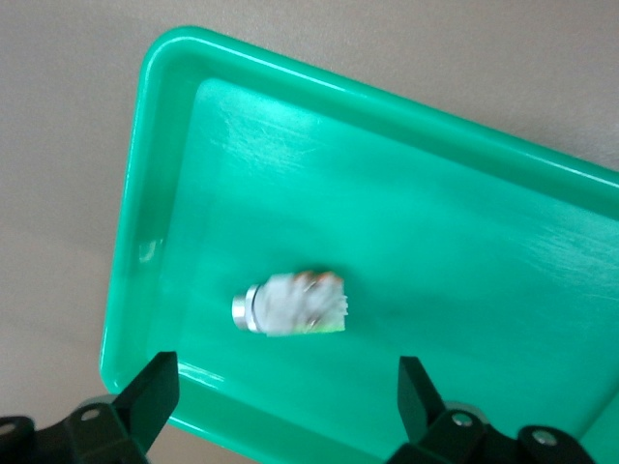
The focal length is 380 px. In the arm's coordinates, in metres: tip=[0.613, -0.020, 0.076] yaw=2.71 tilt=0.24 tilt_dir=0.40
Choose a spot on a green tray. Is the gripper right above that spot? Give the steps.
Green tray: at (469, 237)
Going straight down, the gripper lands at: (311, 315)
Offset right in the image ≈ 0.089 m
Offset up in the image ≈ 0.045 m
Image right, in the arm's axes = (cos(yaw), sin(yaw)) = (cos(2.71), sin(2.71)) = (-0.908, 0.418)
Image up, in the arm's axes = (-sin(yaw), cos(yaw)) = (-0.418, -0.908)
Move = offset right · image right + offset up · image up = 0.089 · (-0.908, 0.418) + 0.045 · (-0.418, -0.908) = (-0.100, -0.004) m
New position = tip + move = (0.613, -0.020) + (-0.100, -0.004) = (0.513, -0.024) m
Distance to move = √((-0.100)² + (-0.004)²) = 0.100 m
Lined up (within 0.02 m)? 0.100 ≥ 0.02, so no
